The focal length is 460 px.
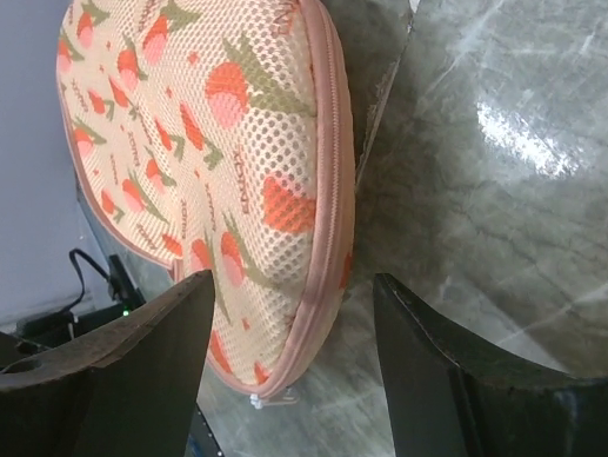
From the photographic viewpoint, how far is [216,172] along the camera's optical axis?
0.597ft

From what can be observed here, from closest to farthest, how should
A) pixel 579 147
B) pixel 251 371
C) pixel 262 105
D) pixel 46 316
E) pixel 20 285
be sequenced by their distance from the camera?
pixel 579 147
pixel 262 105
pixel 251 371
pixel 46 316
pixel 20 285

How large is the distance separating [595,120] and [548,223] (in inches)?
1.16

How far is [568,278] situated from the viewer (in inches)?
4.93

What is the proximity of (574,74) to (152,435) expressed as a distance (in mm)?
128

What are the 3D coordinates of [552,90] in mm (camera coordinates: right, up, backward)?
(64, 36, -117)

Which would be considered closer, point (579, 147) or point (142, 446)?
point (142, 446)

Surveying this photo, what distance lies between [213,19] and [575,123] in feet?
0.41

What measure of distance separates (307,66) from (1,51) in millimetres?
588

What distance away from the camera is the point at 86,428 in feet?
0.22

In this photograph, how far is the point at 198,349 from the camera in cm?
12.8

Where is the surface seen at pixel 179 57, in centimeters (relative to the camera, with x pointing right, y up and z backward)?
(-5.0, 6.8, -18.3)

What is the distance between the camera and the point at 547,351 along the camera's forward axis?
136 mm

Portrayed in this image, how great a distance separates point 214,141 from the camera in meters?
0.17

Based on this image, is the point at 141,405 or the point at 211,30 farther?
the point at 211,30

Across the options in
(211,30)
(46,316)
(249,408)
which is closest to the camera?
(211,30)

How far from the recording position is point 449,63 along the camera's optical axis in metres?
0.14

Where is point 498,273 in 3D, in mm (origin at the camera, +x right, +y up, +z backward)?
(61, -14, -143)

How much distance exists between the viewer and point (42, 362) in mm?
77

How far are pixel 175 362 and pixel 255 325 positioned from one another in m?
0.07

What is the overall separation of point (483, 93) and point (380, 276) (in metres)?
0.06

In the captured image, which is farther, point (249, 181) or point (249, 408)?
point (249, 408)

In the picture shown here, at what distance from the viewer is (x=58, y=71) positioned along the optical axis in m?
0.34
